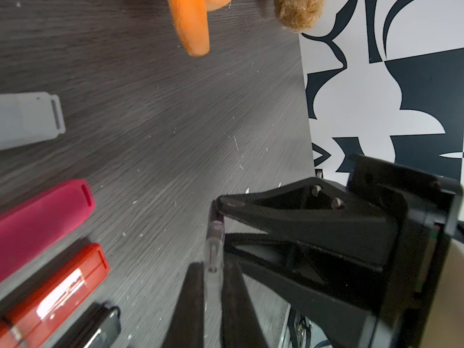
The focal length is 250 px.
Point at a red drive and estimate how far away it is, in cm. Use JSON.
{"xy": [15, 337], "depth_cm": 8.7}
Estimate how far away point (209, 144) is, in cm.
21.6
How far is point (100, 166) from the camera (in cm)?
12.7
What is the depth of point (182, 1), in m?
0.119
